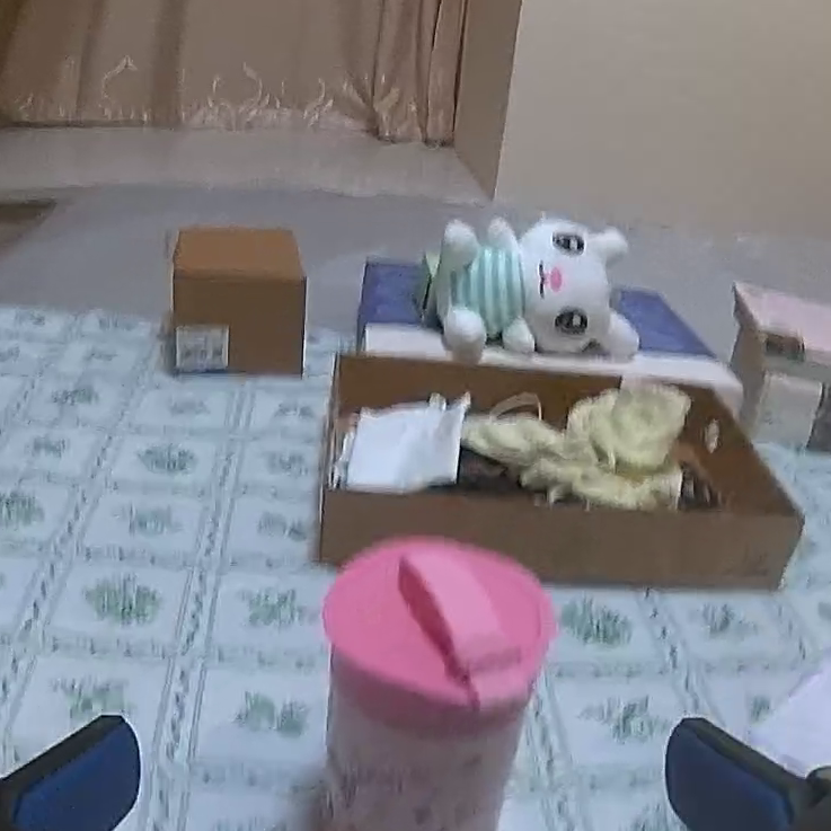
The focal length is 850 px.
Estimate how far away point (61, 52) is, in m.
1.88
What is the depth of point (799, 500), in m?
0.68
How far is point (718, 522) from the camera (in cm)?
54.0
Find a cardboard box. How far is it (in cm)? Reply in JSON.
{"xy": [235, 283], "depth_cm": 71.9}
